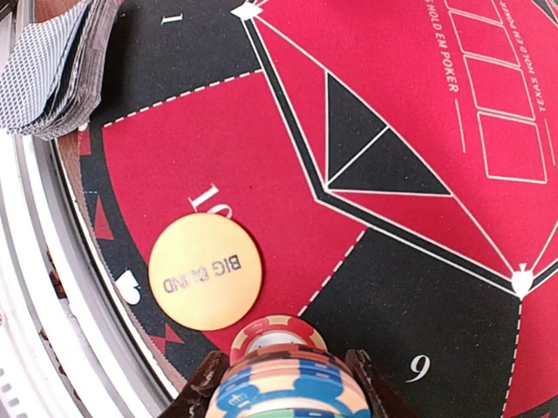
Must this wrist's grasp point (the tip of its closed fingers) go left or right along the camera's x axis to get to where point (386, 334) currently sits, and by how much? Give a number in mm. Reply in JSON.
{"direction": "right", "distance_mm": 41}

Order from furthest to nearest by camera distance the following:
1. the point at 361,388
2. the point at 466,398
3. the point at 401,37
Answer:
the point at 401,37 > the point at 466,398 > the point at 361,388

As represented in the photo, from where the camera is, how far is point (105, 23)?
0.399ft

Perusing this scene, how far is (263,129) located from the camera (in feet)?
0.42

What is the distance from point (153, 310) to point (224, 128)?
0.09 m

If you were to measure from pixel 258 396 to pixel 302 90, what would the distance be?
122 millimetres

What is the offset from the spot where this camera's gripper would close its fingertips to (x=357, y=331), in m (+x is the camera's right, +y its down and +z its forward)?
(0.029, -0.004, 0.019)

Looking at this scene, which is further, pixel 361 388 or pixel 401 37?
pixel 401 37

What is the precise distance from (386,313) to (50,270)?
0.17 meters

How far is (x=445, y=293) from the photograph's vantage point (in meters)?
0.11

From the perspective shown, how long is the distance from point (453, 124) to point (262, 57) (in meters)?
0.10

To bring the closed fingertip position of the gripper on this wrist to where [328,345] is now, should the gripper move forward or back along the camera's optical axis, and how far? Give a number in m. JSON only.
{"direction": "forward", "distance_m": 0.018}

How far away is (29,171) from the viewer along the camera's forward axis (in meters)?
0.13

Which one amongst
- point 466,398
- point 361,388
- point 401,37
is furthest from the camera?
point 401,37

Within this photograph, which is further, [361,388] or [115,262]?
[115,262]

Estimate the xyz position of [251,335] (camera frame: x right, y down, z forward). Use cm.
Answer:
(-1.3, 5.1, 11.0)

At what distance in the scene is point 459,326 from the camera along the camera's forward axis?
0.11 metres

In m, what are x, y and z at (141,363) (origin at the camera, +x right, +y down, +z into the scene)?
(-0.066, 0.074, 0.115)

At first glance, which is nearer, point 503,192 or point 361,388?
point 361,388

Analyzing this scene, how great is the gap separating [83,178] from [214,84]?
0.271 ft

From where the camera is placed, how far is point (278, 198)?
12.2cm

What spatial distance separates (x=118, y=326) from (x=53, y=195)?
3.26 inches

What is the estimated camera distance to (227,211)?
0.12 m

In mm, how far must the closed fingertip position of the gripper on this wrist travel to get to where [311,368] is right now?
40

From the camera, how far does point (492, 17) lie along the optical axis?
0.14 metres

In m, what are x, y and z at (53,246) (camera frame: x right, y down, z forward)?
(-0.124, 0.021, 0.126)

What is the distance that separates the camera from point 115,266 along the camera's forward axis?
0.393 feet
